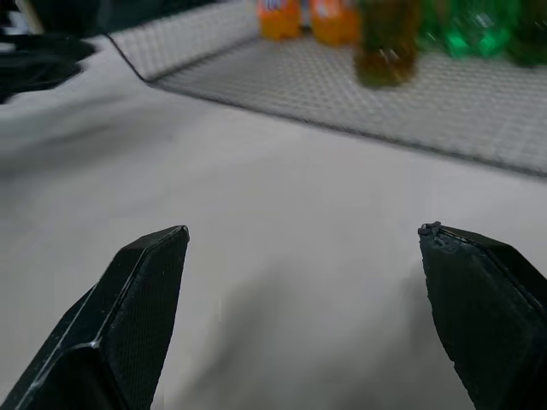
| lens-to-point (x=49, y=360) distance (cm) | 5.5 |
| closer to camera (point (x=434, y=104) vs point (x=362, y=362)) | point (x=362, y=362) |
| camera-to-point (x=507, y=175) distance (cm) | 16.6 |
